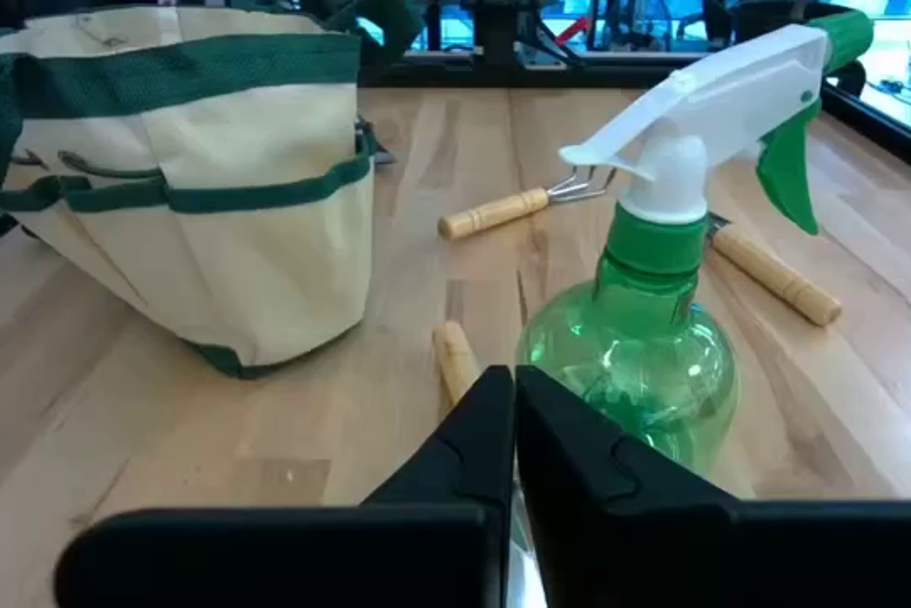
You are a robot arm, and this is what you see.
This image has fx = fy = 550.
Query: Going from the bottom of the image toward the top, which do you get to later: the spray bottle at pixel (625, 340) or the wooden handle at pixel (512, 208)?
Result: the wooden handle
Query: Which of the wooden handle at pixel (512, 208) or the spray bottle at pixel (625, 340) would a ball rolled straight from the camera at constant speed hit first, if aimed at each in turn?
Result: the spray bottle
Query: Reading the image from its top edge downward, does the spray bottle at pixel (625, 340) come after the wooden handle at pixel (512, 208)?
Result: yes
